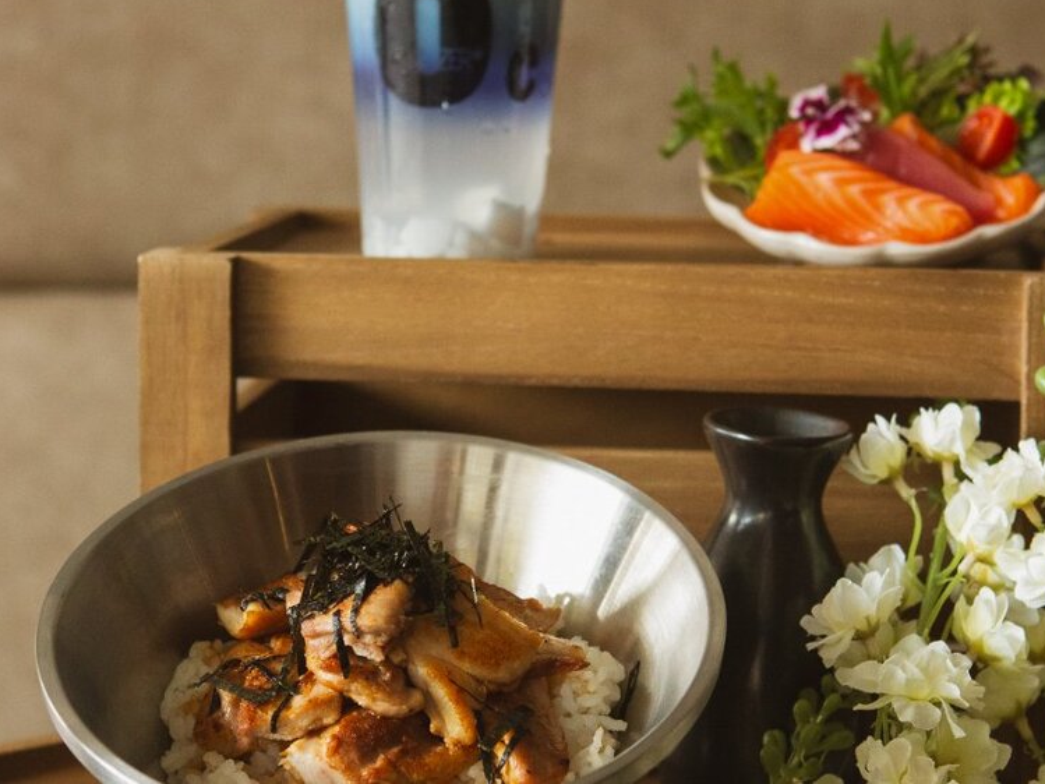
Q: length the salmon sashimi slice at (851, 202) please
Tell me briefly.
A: It comes to about 74 millimetres.
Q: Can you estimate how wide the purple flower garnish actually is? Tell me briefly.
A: Probably around 27 millimetres.
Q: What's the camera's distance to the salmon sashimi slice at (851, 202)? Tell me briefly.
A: Around 704 millimetres.
